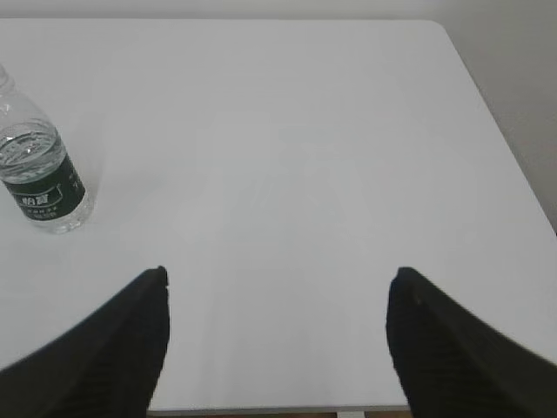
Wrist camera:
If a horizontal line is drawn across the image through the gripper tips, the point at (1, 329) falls below it.
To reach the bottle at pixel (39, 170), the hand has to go left.
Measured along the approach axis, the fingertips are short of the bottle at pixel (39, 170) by 24.6 centimetres.
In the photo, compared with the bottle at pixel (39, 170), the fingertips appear lower.
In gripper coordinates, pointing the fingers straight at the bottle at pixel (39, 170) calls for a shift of 19.6 centimetres left and 6.0 centimetres down.
